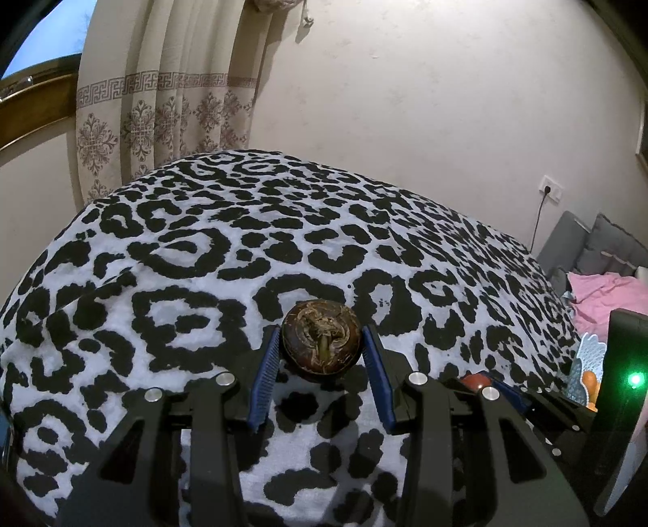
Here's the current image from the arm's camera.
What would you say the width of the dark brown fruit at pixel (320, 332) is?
approx. 3.6 centimeters
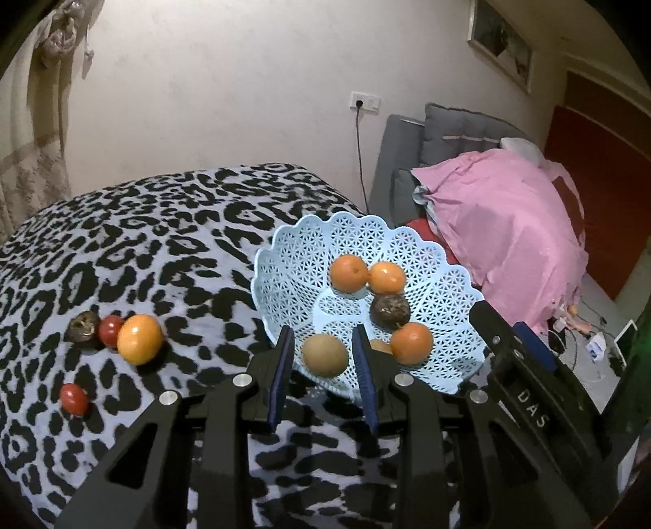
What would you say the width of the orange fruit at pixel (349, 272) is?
approx. 3.8 centimeters
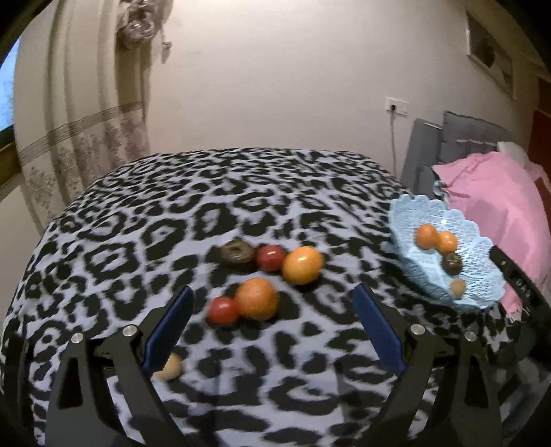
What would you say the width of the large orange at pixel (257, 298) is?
approx. 3.6 centimeters
